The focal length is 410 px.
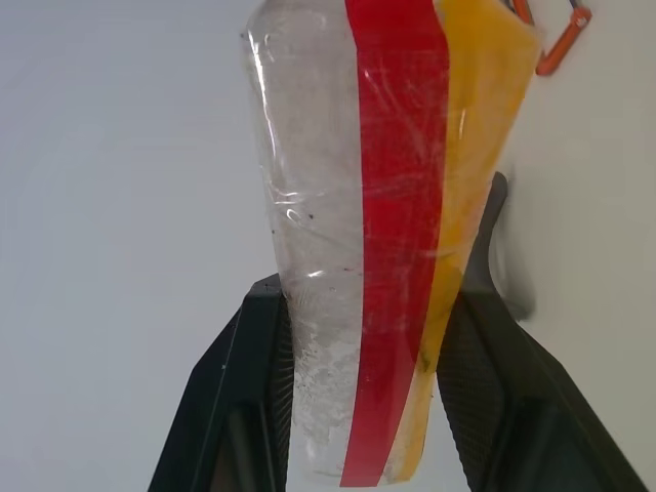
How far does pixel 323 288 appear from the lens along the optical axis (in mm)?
75

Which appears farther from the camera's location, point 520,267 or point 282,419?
point 520,267

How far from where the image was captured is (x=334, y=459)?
11.0cm

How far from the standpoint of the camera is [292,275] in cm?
7.6

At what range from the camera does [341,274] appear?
0.239 ft

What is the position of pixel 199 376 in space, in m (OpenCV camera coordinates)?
(-0.021, 0.021, 0.066)

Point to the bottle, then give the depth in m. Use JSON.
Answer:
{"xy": [483, 155], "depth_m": 0.064}

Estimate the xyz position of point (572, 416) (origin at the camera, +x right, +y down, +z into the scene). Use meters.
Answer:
(0.038, 0.026, 0.062)

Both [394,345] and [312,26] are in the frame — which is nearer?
[312,26]

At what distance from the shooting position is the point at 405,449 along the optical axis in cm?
11.2

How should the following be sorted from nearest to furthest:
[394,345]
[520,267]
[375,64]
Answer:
[375,64], [394,345], [520,267]

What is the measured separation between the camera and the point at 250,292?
0.083 metres

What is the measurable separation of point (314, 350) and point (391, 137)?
47 mm

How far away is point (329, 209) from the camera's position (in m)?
0.068

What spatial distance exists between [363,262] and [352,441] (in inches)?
2.32

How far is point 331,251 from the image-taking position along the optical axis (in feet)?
0.232

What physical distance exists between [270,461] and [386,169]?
0.169 feet

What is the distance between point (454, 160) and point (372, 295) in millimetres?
28
